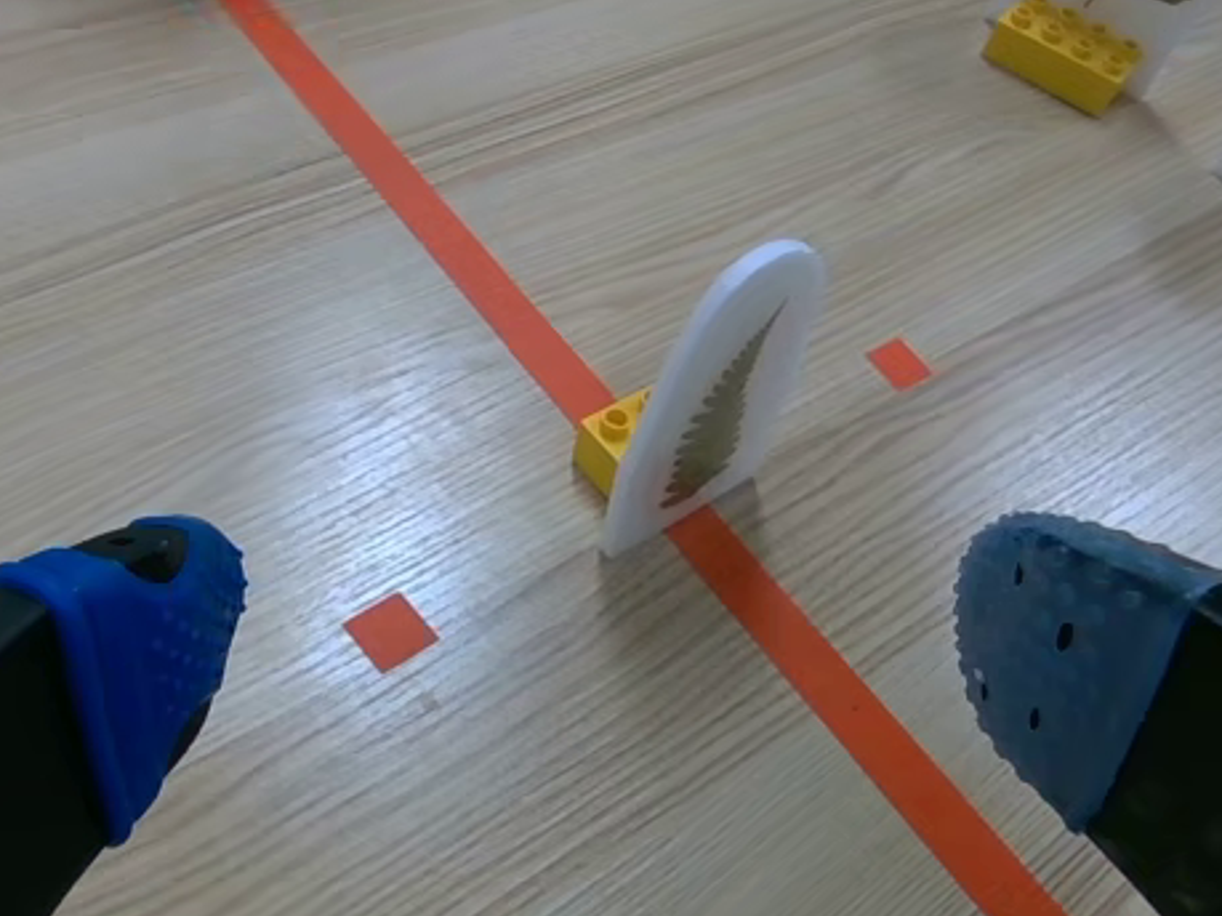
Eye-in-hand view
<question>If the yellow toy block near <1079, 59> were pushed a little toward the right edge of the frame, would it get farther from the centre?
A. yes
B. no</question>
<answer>A</answer>
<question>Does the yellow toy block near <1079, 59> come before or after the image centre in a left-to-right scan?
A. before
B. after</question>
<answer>B</answer>
